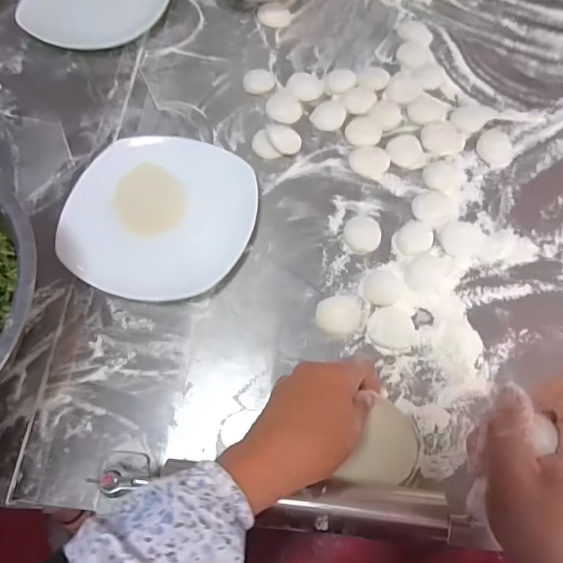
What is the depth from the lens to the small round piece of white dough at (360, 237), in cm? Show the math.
Opposite edges: (362, 215), (362, 254)
Actual size parallel to the image plane ≈ 3.7 cm
Apparent size = 254 - 215 = 39 px
Focal length ≈ 460 px
Distance = focal length × actual size / apparent size = 460 × 3.7 / 39 = 43.6 cm
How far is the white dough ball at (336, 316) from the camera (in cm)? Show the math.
Opposite edges: (314, 316), (363, 316)
Actual size parallel to the image plane ≈ 4.2 cm
Apparent size = 363 - 314 = 49 px
Distance = focal length × actual size / apparent size = 460 × 4.2 / 49 = 39.4 cm
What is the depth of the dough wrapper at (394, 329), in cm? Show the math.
Opposite edges: (366, 329), (416, 329)
Actual size parallel to the image plane ≈ 4.3 cm
Apparent size = 416 - 366 = 50 px
Distance = focal length × actual size / apparent size = 460 × 4.3 / 50 = 39.6 cm
